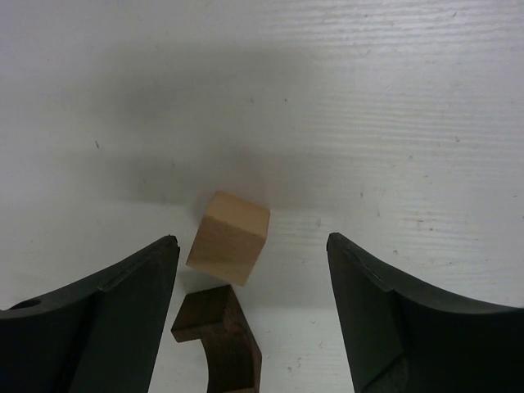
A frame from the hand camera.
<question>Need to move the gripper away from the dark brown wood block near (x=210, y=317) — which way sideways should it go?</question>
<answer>right</answer>
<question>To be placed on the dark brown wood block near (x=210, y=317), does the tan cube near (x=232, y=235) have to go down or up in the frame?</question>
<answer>down</answer>
